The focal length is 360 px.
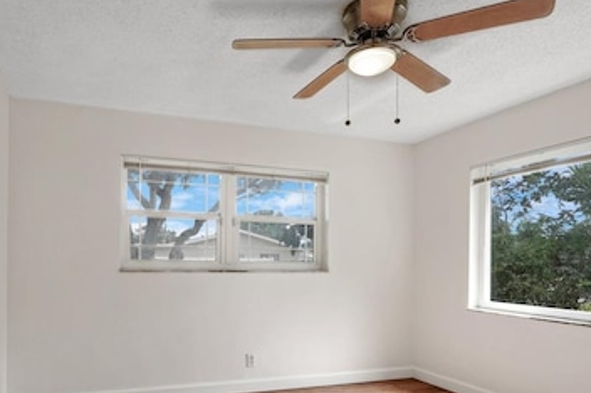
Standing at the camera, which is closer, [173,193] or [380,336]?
[173,193]

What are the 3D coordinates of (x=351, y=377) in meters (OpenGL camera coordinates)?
(0.49, -1.74, -3.40)

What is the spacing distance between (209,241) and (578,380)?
2734mm

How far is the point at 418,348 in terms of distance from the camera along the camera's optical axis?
149 inches

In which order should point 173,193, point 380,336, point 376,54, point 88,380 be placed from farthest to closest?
point 380,336, point 173,193, point 88,380, point 376,54

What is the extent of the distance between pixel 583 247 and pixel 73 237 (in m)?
3.65

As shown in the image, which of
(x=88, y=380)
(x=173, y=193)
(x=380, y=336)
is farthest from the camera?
(x=380, y=336)

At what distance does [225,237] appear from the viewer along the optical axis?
312 centimetres

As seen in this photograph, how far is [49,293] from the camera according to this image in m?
2.26

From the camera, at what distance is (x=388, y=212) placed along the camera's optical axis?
392 centimetres

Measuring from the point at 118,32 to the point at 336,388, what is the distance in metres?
3.20

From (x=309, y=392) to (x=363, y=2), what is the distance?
2828 millimetres

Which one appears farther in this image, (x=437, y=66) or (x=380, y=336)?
(x=380, y=336)

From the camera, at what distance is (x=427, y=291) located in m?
3.80

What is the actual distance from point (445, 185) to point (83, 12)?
3225 mm

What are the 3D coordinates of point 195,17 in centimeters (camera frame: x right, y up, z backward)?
(-53, 86, -188)

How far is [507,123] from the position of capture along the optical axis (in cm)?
341

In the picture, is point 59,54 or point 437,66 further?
point 437,66

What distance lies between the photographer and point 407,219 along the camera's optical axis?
13.2ft

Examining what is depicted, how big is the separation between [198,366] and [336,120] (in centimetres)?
238

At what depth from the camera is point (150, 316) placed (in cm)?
260

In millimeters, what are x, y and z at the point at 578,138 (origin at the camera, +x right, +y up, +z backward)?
(1762, 309, -3020)

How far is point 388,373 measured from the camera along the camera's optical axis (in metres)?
3.62
